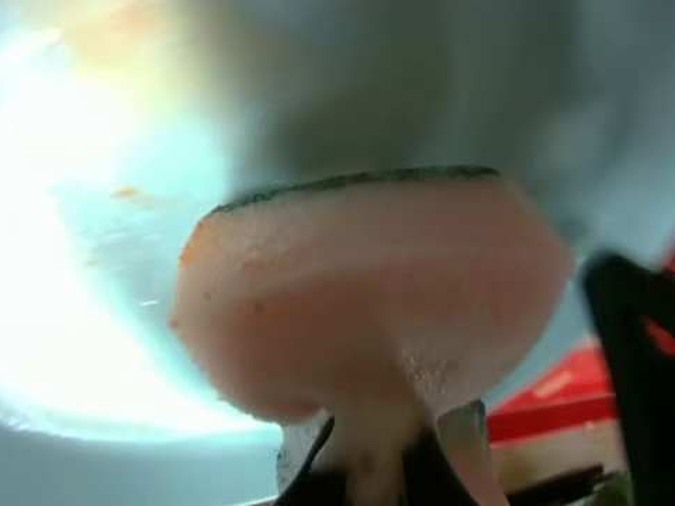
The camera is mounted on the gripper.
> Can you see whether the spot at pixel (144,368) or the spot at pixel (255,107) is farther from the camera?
the spot at pixel (144,368)
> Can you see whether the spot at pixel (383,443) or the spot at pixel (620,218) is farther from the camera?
the spot at pixel (620,218)
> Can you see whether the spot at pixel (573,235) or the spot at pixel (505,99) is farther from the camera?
the spot at pixel (573,235)
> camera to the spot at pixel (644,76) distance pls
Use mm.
101 mm
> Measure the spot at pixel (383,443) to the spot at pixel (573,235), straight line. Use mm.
99 mm
